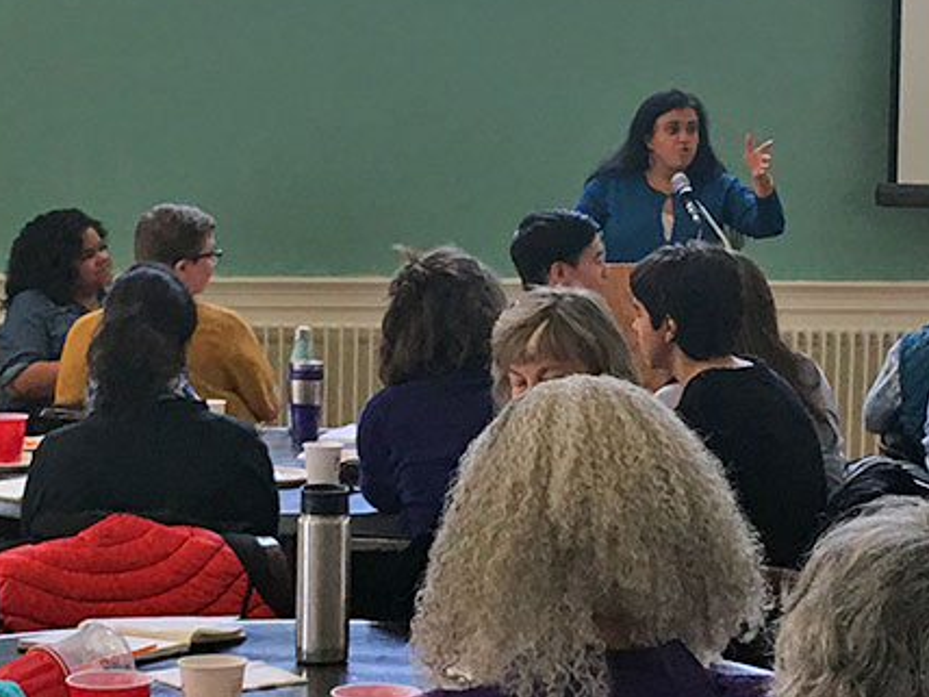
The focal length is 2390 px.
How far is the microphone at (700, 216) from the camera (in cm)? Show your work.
Edges: (676, 173), (732, 251)
Real size across the view ≈ 30.1 cm
Size in pixels = √((732 - 676)² + (251 - 173)²) = 96 px
Depth = focal length · real size / size in pixels = 2390 · 30.1 / 96 = 749.4 cm
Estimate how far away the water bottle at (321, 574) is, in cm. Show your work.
Edges: (322, 482), (321, 668)
Real size across the view ≈ 24.5 cm
Size in pixels = √((322 - 321)² + (668 - 482)²) = 186 px
Depth = focal length · real size / size in pixels = 2390 · 24.5 / 186 = 314.8 cm
